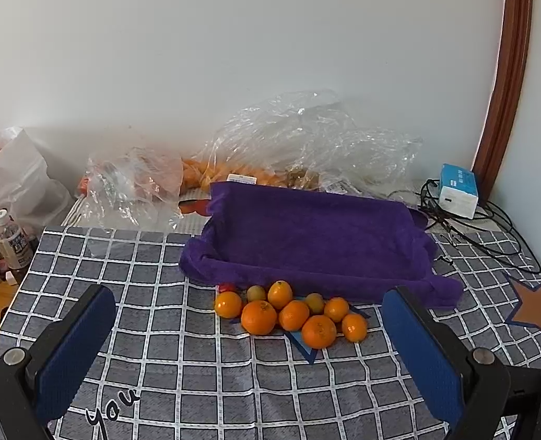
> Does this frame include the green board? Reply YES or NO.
NO
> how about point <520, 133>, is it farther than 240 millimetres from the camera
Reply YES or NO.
YES
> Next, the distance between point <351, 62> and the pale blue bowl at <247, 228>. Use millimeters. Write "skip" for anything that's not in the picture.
skip
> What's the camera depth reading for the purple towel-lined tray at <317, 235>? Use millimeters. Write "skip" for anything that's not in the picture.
about 522 millimetres
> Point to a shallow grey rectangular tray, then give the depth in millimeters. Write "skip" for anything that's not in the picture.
skip
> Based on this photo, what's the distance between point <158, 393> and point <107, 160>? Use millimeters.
about 409 millimetres
